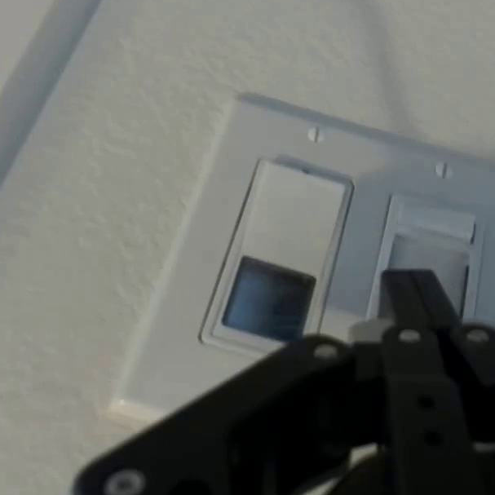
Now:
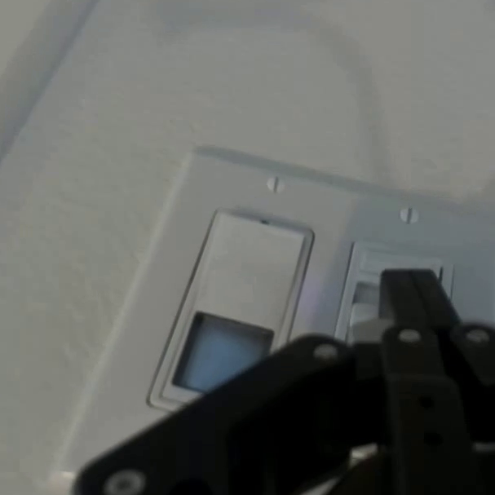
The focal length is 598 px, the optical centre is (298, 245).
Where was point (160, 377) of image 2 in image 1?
[210, 316]
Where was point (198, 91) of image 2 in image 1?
[239, 36]
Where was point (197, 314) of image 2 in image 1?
[244, 259]
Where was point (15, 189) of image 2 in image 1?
[61, 129]
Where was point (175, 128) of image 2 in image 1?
[217, 73]
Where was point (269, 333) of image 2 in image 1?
[311, 280]
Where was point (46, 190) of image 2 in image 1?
[92, 131]
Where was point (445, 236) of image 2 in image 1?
[479, 192]
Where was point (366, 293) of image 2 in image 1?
[403, 246]
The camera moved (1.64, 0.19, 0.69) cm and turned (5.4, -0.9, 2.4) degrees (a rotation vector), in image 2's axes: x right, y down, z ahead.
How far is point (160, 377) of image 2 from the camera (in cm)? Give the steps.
Match in image 1: (210, 316)
Lens distortion: small
With the camera's turn undone = (210, 316) rotated by (-5.4, 0.9, -2.4) degrees = (223, 377)
Shift in x = 223 - 160 = 63 px
Pixels from centre = 223 - 298 = -75 px
Depth = (focal length · move right - pixels from centre · move ahead) / shift = (598 · 1.64 - (-75) · 0.69) / 63 = (980.72 - (-51.75)) / 63 = 1032.47 / 63 = 16.4 cm
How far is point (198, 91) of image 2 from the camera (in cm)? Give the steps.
Match in image 1: (239, 36)
Lens distortion: small
With the camera's turn undone = (239, 36) rotated by (-5.4, 0.9, -2.4) degrees = (243, 100)
Shift in x = 243 - 198 = 45 px
Pixels from centre = 243 - 298 = -55 px
Depth = (focal length · move right - pixels from centre · move ahead) / shift = (598 · 1.64 - (-55) · 0.69) / 45 = (980.72 - (-37.95)) / 45 = 1018.67 / 45 = 22.6 cm
